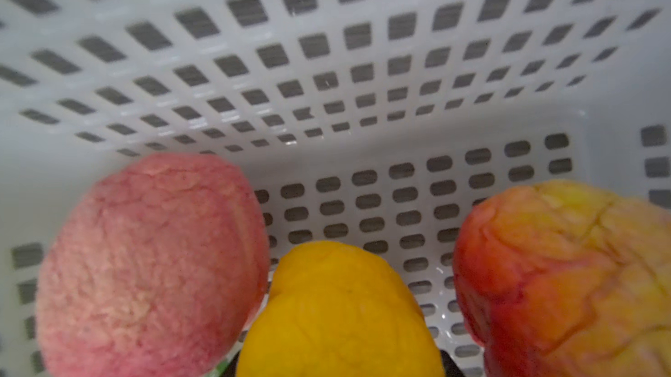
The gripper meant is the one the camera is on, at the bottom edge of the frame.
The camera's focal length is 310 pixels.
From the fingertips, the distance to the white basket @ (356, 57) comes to 3.3 inches.
